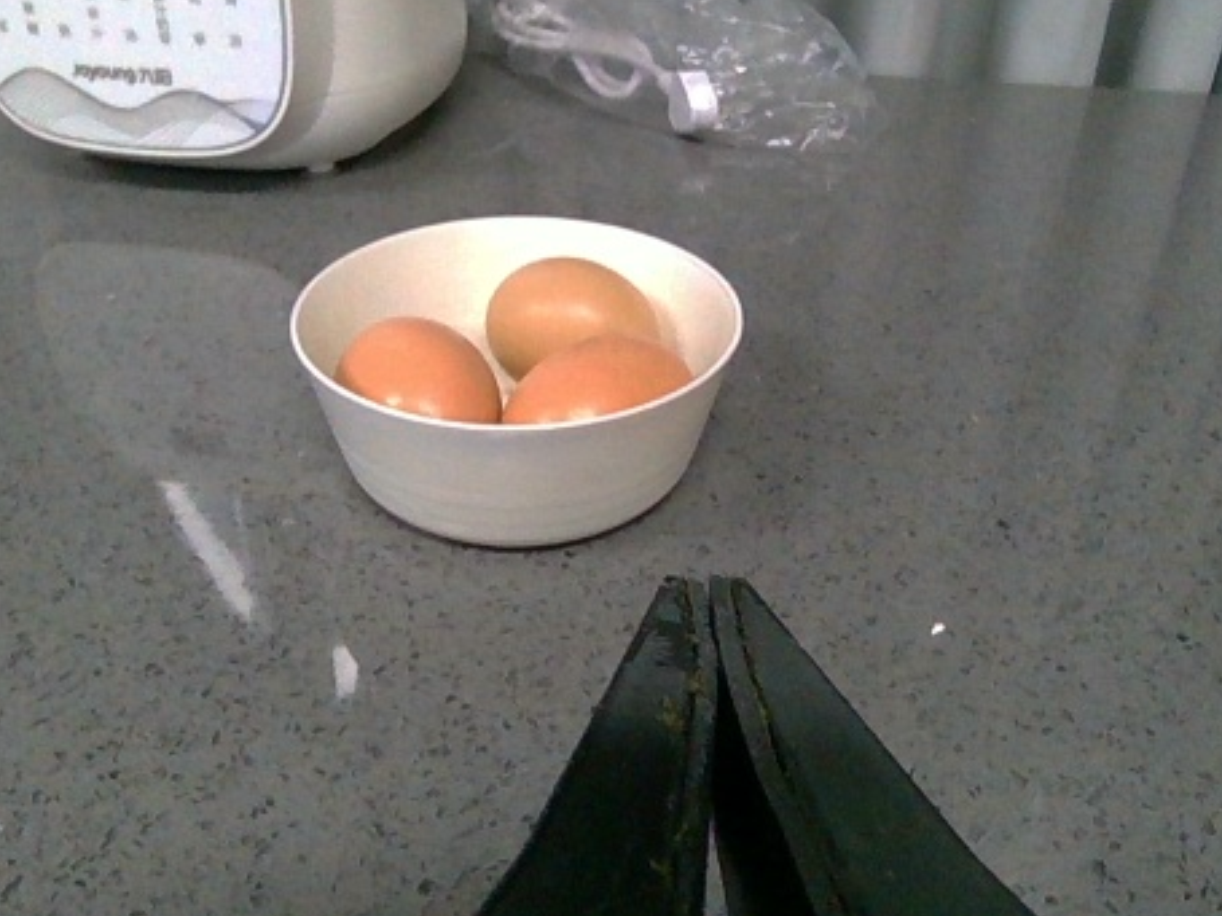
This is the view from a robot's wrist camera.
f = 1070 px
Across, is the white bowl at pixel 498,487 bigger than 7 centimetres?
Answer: yes
